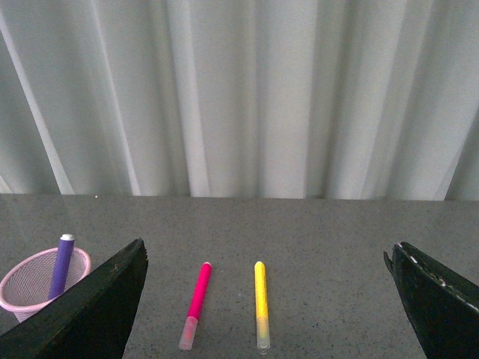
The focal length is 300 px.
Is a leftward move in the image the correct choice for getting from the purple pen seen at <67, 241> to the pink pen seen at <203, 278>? No
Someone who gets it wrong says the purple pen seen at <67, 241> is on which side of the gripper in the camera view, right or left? Right
